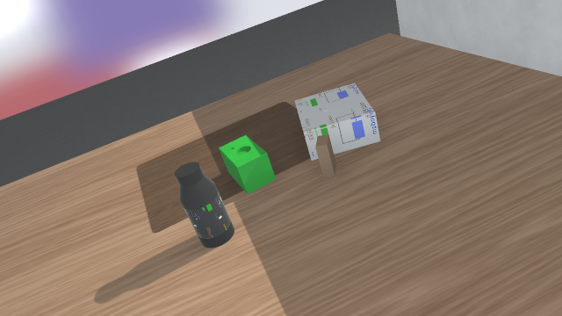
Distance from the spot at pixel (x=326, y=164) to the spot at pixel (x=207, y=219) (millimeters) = 171
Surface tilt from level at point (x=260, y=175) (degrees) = 90
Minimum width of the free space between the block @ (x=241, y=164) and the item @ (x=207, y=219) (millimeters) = 59
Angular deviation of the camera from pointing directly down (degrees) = 61
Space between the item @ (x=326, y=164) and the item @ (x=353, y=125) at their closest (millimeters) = 24
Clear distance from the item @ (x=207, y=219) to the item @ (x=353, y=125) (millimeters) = 154
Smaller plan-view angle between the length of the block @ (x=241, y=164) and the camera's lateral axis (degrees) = 63
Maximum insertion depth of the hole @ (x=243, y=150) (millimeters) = 6
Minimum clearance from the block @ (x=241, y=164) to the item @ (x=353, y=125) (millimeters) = 60
